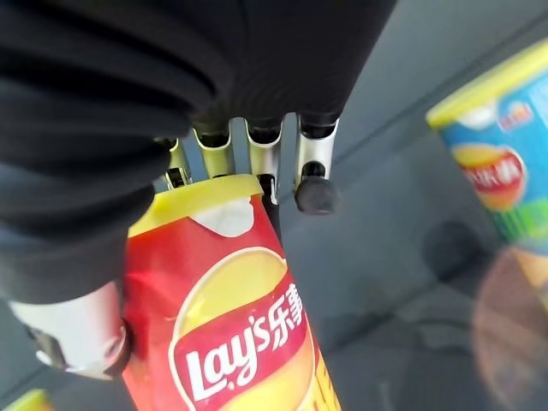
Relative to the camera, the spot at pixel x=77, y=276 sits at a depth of 57 millimetres.
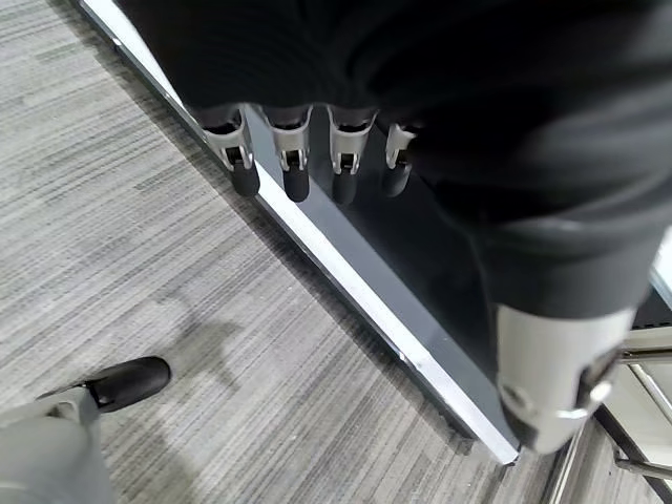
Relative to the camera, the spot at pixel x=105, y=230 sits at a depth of 571 millimetres.
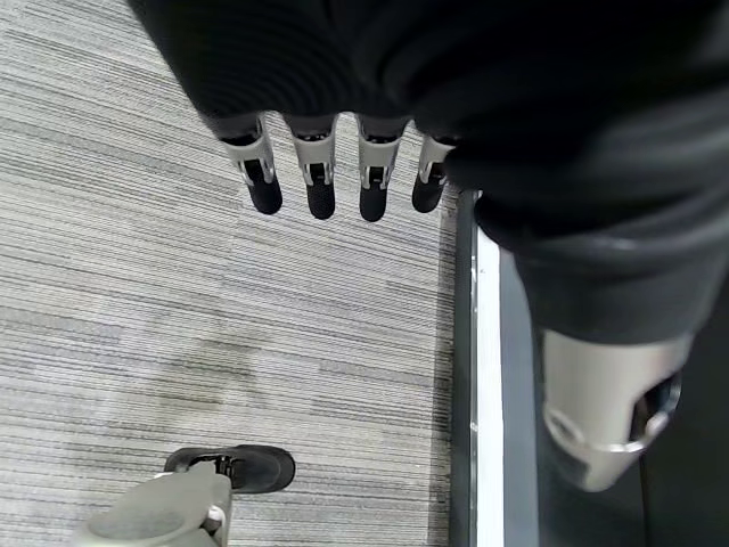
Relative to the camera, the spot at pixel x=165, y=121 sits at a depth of 648 millimetres.
